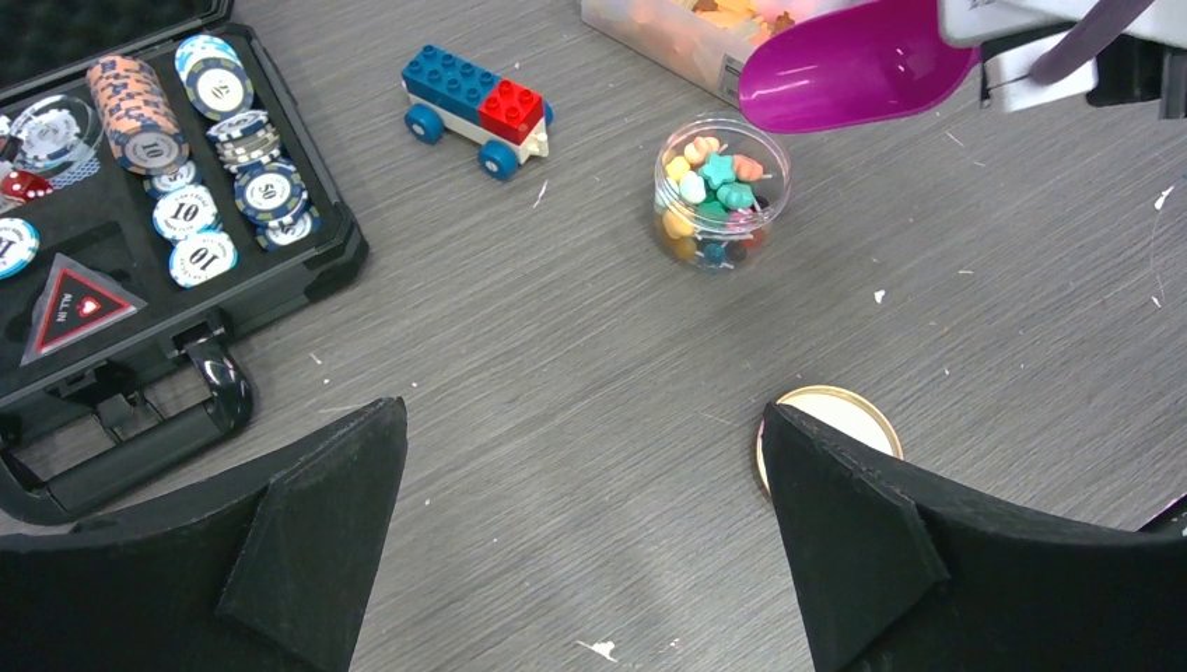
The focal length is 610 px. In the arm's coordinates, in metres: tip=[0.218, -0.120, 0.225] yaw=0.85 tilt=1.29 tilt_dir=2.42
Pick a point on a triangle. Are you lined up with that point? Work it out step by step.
Triangle: at (84, 301)
Going straight down, the gripper lands at: (588, 522)
Error right in the picture ≈ -0.288 m
Error up in the picture ≈ 0.112 m
Picture right, in the arm's axes = (cos(yaw), sin(yaw)) = (cos(0.85), sin(0.85)) = (0.660, 0.751)
Picture up, in the arm's axes = (-sin(yaw), cos(yaw)) = (-0.751, 0.660)
Move = error right * picture right + error up * picture up = -0.288 * (0.660, 0.751) + 0.112 * (-0.751, 0.660) = (-0.274, -0.142) m
Goal = tip + move = (0.218, -0.120) + (-0.274, -0.142) = (-0.056, -0.262) m
Distance to move = sqrt((-0.274)^2 + (-0.142)^2) = 0.309 m
Lined up (within 0.02 m)? 0.309 >= 0.02, so no
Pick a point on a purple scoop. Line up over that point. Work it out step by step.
Purple scoop: at (858, 66)
Going straight down, the gripper lands at: (588, 522)
Error right in the picture ≈ 0.137 m
Error up in the picture ≈ 0.207 m
Picture right, in the arm's axes = (cos(yaw), sin(yaw)) = (cos(0.85), sin(0.85)) = (0.660, 0.751)
Picture up, in the arm's axes = (-sin(yaw), cos(yaw)) = (-0.751, 0.660)
Move = error right * picture right + error up * picture up = 0.137 * (0.660, 0.751) + 0.207 * (-0.751, 0.660) = (-0.065, 0.240) m
Goal = tip + move = (0.218, -0.120) + (-0.065, 0.240) = (0.153, 0.120) m
Distance to move = sqrt((-0.065)^2 + 0.240^2) = 0.249 m
Lined up to begin with (within 0.02 m)? 0.249 >= 0.02, so no
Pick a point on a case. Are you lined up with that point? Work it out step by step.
Case: at (84, 381)
Going straight down, the gripper lands at: (588, 522)
Error right in the picture ≈ -0.275 m
Error up in the picture ≈ 0.066 m
Picture right, in the arm's axes = (cos(yaw), sin(yaw)) = (cos(0.85), sin(0.85)) = (0.660, 0.751)
Picture up, in the arm's axes = (-sin(yaw), cos(yaw)) = (-0.751, 0.660)
Move = error right * picture right + error up * picture up = -0.275 * (0.660, 0.751) + 0.066 * (-0.751, 0.660) = (-0.231, -0.163) m
Goal = tip + move = (0.218, -0.120) + (-0.231, -0.163) = (-0.013, -0.283) m
Distance to move = sqrt((-0.231)^2 + (-0.163)^2) = 0.283 m
Lined up (within 0.02 m)? 0.283 >= 0.02, so no
